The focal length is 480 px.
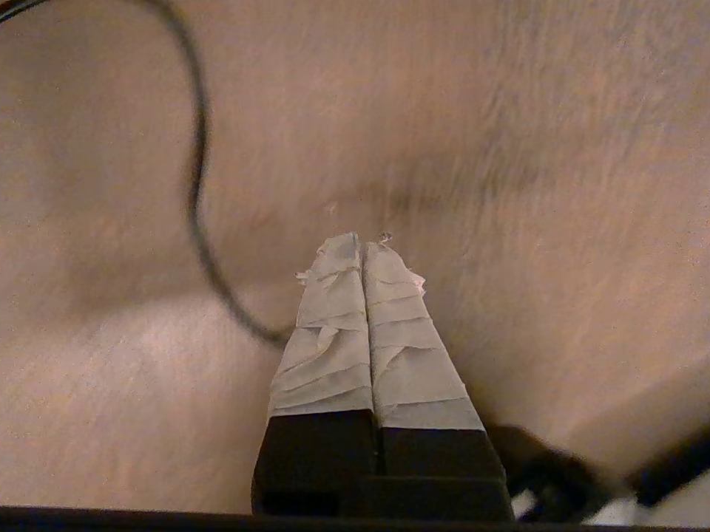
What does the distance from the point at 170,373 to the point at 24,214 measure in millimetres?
217

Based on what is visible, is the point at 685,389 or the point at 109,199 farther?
the point at 685,389

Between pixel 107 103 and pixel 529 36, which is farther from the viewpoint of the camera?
pixel 529 36

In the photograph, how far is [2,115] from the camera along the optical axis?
34.0cm

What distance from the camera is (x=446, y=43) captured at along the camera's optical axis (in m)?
0.53

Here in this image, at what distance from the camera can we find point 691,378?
4.308 feet

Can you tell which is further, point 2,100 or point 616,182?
point 616,182

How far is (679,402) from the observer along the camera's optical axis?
4.395 ft

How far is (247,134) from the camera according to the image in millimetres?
448

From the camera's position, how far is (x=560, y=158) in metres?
0.70

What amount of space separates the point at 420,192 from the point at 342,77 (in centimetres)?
17.2

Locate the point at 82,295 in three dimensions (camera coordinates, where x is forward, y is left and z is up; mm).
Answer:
(421, 252, -27)

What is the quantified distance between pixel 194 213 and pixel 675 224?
34.96 inches

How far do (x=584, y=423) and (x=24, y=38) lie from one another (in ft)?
3.87

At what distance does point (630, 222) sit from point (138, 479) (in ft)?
2.77

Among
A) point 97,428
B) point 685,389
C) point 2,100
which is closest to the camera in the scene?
point 2,100

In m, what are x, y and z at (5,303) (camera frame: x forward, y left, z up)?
(0.389, 0.304, -0.032)

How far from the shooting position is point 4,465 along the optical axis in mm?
440

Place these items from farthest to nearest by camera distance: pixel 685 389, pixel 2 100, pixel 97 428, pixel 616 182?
1. pixel 685 389
2. pixel 616 182
3. pixel 97 428
4. pixel 2 100

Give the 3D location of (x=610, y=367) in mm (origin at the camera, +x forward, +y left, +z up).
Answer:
(1043, -523, -211)

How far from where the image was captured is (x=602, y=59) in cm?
66.1

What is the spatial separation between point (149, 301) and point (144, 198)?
105mm

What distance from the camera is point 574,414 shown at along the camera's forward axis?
3.448 ft
